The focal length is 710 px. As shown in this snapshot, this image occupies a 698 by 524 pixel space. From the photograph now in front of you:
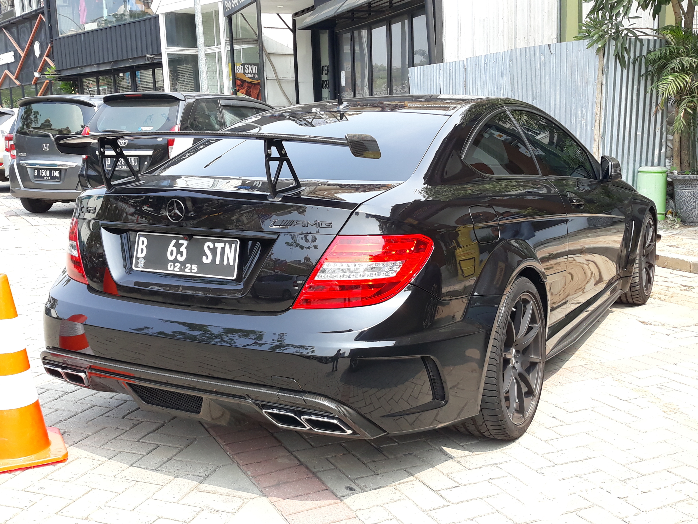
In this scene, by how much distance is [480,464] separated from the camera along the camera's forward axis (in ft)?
10.1

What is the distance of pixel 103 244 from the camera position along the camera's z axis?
2.99 meters

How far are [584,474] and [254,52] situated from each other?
73.6 ft

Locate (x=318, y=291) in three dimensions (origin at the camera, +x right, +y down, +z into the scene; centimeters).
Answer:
(-11, 11, 256)

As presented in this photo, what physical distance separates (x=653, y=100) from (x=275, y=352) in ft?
27.6

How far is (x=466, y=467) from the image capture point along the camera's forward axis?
3039mm

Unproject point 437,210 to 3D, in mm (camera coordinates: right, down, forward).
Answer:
(348, -204, 2787)

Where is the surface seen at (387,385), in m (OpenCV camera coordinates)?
(0.14, 0.45, 2.59)

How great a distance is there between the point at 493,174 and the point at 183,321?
1.62 meters

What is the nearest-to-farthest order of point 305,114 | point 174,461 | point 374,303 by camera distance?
1. point 374,303
2. point 174,461
3. point 305,114

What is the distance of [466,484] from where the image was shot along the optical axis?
2.88 meters

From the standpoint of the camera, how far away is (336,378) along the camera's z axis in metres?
2.52

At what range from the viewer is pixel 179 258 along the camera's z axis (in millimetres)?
2807

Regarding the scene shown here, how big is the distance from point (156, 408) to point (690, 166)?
843 cm

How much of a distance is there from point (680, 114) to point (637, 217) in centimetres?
428

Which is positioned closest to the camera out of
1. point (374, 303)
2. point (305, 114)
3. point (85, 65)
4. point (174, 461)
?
point (374, 303)

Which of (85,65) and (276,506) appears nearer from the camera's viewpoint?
(276,506)

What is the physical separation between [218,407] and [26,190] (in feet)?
30.6

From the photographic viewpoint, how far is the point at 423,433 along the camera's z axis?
3.38m

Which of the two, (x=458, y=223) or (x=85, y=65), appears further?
(x=85, y=65)

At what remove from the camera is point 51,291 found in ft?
10.5

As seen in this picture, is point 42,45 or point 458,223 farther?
point 42,45

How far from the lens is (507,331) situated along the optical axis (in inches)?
124
